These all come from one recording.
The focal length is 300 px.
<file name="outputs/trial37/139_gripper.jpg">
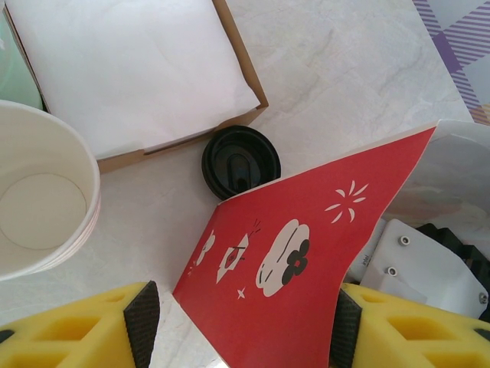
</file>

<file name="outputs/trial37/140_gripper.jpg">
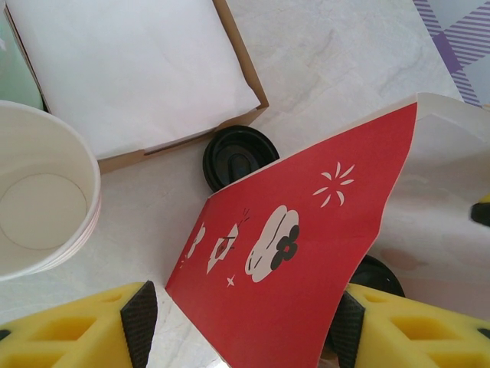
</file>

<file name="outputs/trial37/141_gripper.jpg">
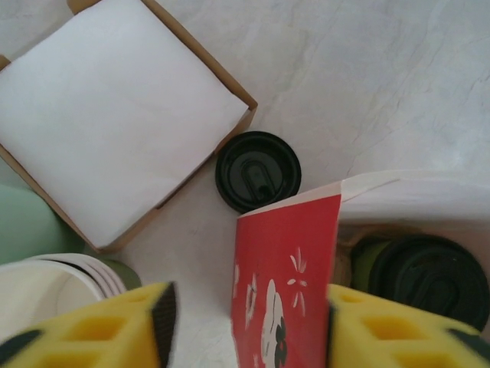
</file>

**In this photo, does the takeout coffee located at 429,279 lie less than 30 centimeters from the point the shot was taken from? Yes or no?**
yes

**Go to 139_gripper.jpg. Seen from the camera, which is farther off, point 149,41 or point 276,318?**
point 149,41

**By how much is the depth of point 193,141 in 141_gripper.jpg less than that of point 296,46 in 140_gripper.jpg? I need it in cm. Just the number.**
13.9

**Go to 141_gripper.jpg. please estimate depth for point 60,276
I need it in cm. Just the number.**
23.5

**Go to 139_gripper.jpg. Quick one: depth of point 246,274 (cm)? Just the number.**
14.4

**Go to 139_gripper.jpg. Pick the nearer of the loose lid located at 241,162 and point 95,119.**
point 95,119

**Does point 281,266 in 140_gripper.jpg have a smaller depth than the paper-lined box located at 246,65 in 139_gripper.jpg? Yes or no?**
yes

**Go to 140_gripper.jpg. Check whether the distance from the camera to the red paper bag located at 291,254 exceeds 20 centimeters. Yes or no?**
no

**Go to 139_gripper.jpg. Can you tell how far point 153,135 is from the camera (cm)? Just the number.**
29.4

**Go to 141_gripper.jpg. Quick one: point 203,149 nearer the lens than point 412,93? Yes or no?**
yes

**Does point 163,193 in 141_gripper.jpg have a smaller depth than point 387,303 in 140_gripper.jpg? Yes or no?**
no

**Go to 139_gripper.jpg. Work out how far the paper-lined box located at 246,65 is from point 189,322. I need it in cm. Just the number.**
28.4

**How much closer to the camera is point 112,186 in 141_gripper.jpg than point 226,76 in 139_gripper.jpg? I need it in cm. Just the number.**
4.7

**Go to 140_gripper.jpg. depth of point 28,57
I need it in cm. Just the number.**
26.4

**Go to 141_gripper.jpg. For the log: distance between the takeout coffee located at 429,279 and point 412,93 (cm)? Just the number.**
26.8

